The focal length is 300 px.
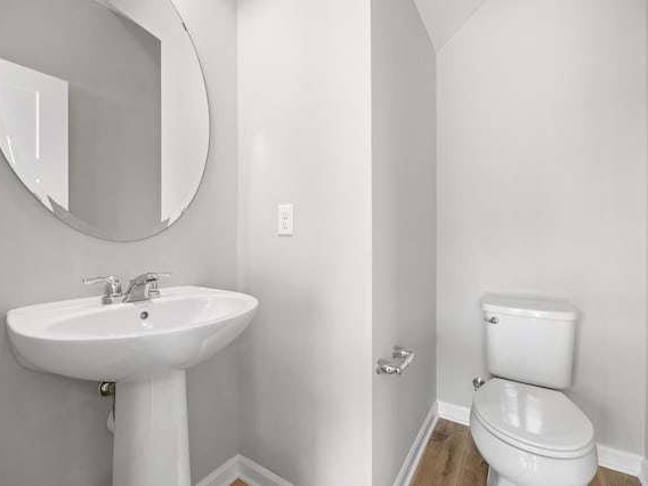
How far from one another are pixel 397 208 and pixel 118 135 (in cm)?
100

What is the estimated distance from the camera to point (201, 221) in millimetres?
1226

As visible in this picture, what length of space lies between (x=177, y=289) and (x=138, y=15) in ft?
3.10

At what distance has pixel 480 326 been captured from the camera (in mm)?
1628

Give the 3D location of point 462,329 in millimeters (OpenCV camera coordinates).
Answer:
(787, 487, 1689)

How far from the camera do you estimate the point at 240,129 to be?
135cm

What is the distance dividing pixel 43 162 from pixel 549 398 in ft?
6.02

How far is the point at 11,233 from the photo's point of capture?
2.64ft

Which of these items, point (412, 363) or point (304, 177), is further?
point (412, 363)

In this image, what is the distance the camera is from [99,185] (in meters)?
0.98

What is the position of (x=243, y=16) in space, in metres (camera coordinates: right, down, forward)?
(-0.34, -0.98, 1.33)

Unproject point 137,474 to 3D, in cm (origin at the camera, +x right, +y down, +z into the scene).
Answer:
(-48, 60, 81)

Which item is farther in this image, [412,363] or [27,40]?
[412,363]

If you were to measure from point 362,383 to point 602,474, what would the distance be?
127 centimetres

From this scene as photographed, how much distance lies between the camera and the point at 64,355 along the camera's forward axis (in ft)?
2.01

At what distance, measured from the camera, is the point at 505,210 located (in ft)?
5.17

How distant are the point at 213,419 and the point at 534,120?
2.04 metres

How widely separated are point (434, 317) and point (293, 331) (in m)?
0.93

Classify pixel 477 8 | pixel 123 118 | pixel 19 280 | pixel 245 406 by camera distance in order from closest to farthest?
pixel 19 280 → pixel 123 118 → pixel 245 406 → pixel 477 8

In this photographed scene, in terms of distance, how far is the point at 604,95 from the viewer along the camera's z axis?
1.36 meters

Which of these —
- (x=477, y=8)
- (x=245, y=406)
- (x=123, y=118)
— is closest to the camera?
(x=123, y=118)

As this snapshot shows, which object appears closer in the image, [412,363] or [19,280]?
[19,280]

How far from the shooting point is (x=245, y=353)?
1.34m
